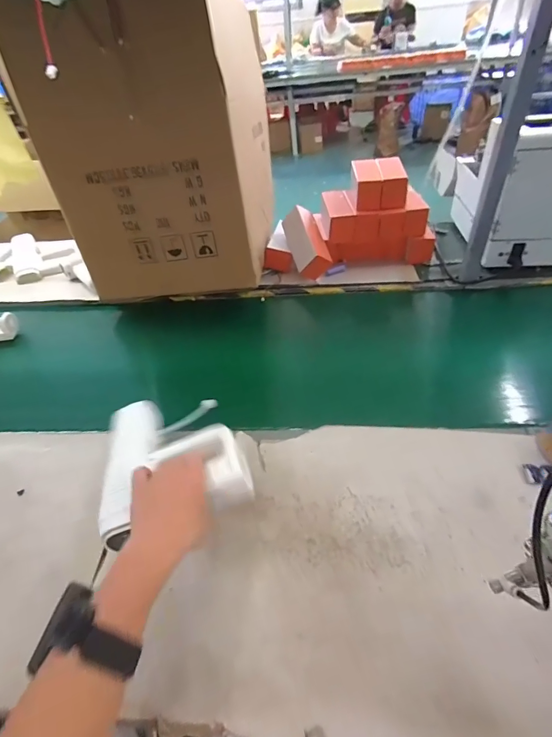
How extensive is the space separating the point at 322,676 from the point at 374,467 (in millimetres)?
247

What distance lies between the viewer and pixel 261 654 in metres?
0.409

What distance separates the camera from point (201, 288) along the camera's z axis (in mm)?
847

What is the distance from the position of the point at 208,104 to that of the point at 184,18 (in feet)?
0.358

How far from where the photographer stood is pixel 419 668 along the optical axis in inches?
15.42

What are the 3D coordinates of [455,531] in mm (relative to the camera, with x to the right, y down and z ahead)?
(220, 200, 474)

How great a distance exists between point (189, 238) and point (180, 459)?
48.9 centimetres

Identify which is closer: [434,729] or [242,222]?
[434,729]

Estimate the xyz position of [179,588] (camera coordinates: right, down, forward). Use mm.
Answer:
(-115, 262, 460)

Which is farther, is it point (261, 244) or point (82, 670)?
point (261, 244)

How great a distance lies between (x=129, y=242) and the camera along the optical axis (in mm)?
784

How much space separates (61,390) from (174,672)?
23.40 inches

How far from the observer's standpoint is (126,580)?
35.4cm

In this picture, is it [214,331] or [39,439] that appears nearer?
[39,439]

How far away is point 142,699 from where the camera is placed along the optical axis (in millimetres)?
388

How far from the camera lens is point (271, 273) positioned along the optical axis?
3.217 feet

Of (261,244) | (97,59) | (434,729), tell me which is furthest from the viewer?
(261,244)

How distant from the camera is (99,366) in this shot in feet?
2.830

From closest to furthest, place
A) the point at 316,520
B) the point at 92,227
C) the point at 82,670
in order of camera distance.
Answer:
the point at 82,670 → the point at 316,520 → the point at 92,227

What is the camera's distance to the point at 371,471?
54.3cm

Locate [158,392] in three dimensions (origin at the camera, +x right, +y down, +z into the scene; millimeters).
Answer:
(-264, 53, 870)

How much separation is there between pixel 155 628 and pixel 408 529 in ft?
1.040

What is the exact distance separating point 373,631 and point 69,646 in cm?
29.7
